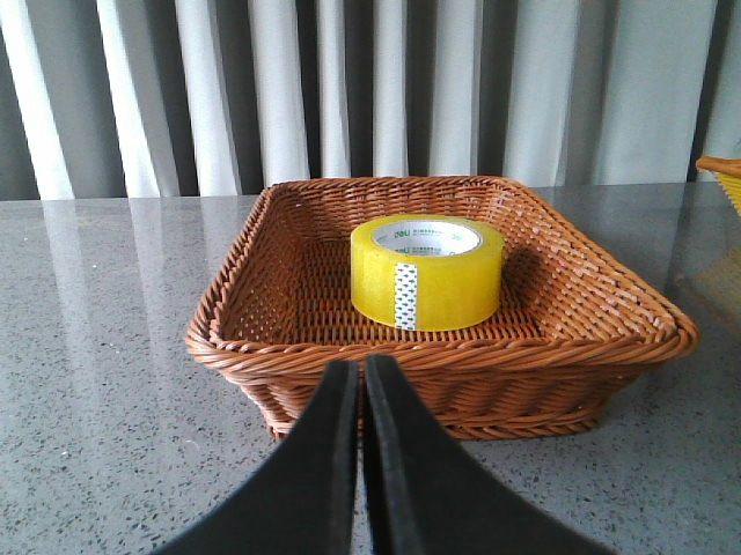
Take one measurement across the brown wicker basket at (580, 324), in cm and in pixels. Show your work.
Actual size ≈ 23.9 cm
Edges: (198, 307), (676, 307)
Size in the image = 676 − 198 = 478 px
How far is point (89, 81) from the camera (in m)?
0.74
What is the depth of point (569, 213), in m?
0.67
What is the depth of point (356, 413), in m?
0.10
